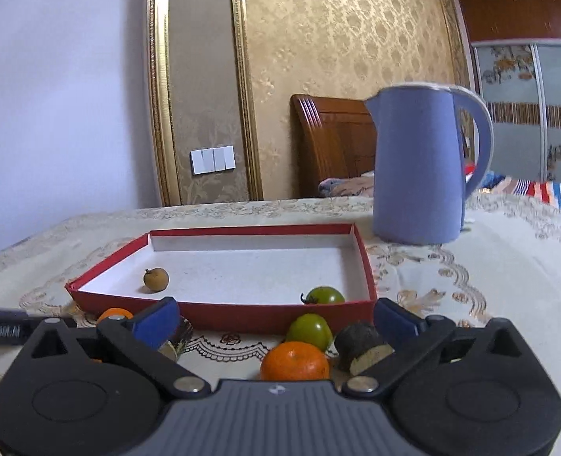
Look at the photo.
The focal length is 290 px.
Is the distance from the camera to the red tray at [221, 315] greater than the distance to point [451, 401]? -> Yes
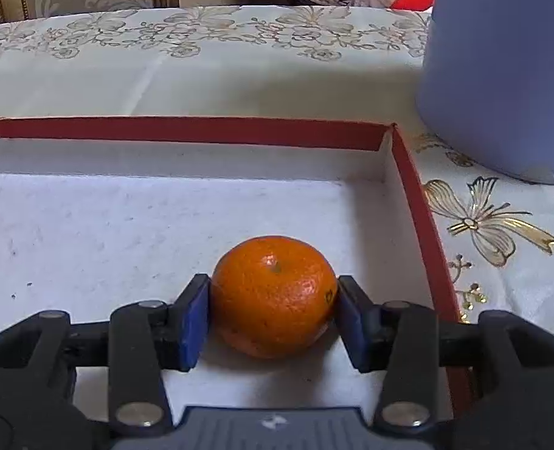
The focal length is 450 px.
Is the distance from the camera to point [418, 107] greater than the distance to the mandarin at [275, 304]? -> Yes
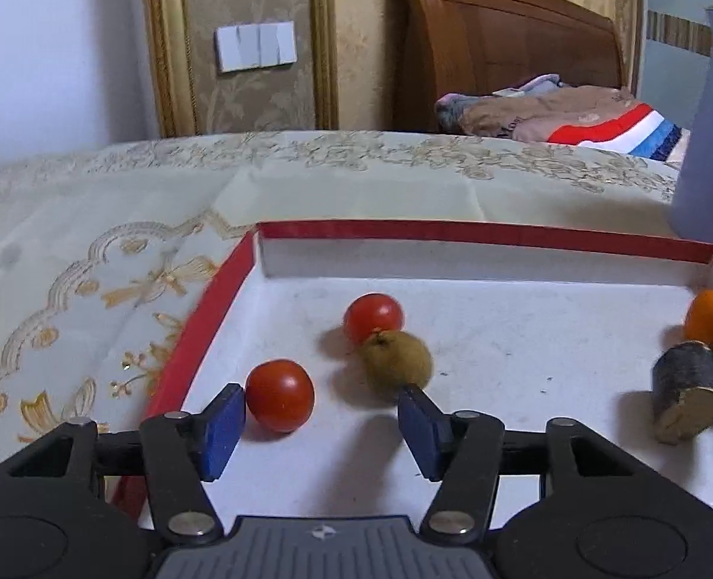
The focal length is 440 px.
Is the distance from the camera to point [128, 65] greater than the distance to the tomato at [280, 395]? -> Yes
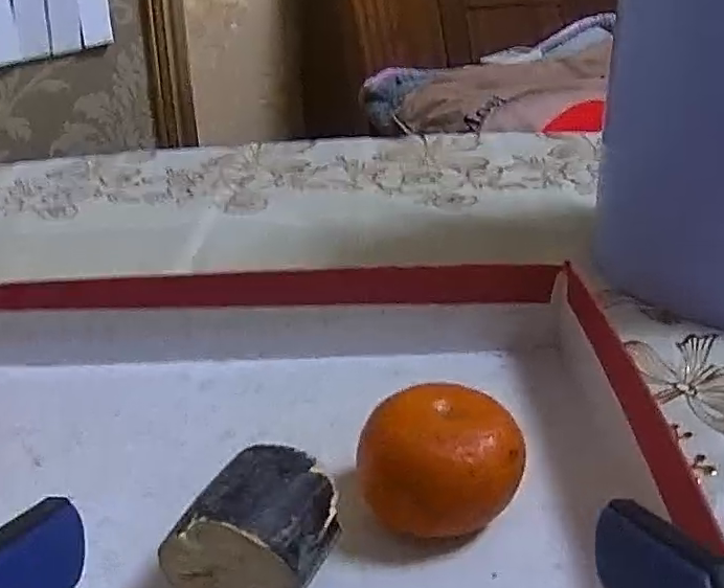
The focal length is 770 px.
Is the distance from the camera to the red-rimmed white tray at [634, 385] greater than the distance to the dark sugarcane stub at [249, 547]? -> Yes
